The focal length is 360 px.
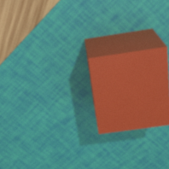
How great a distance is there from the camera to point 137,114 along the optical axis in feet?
0.76

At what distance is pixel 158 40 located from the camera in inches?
8.85

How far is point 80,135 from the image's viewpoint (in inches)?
11.00

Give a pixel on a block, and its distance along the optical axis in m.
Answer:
[129, 80], 0.222 m

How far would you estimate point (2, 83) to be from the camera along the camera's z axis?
10.12 inches

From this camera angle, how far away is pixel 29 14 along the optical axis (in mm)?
239

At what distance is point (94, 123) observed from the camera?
27.6 centimetres

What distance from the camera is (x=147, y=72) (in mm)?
220

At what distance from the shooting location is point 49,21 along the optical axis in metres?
0.24
